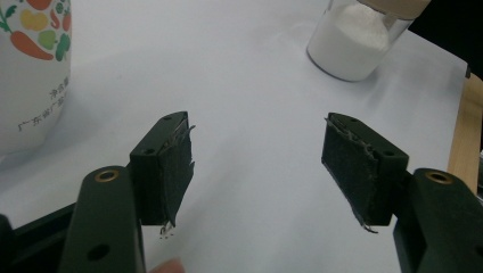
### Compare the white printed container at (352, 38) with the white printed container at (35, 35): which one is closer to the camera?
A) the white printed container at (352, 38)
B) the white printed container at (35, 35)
B

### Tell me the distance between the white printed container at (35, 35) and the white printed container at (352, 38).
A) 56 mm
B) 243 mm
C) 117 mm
B

